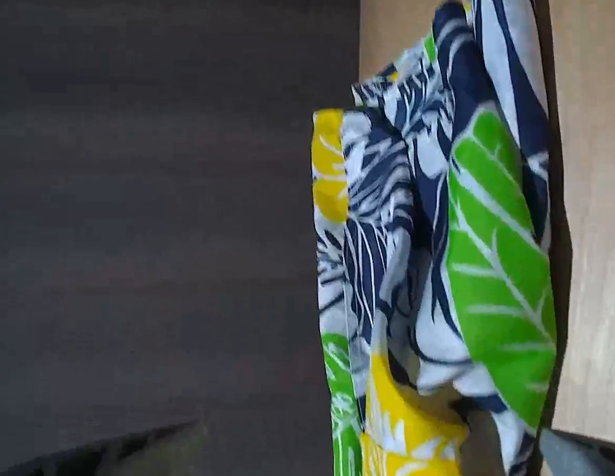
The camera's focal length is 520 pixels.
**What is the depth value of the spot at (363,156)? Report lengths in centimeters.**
41.3 cm

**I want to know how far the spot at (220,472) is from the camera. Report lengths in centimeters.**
99.6 cm

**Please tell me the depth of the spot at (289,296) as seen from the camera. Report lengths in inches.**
39.4 in

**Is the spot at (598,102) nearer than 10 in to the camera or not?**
yes

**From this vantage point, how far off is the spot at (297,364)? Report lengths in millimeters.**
1015 mm

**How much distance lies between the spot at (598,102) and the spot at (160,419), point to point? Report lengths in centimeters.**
94.7 cm

